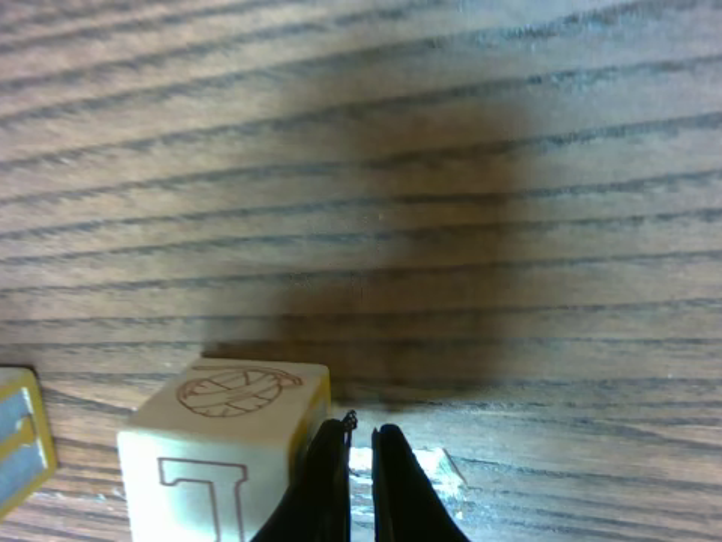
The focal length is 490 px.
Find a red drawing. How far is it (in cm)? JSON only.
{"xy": [239, 390], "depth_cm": 9.7}
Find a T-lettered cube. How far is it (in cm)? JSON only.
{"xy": [214, 441], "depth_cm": 8.2}
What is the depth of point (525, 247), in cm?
9.4
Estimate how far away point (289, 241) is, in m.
0.100
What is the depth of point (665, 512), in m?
0.104
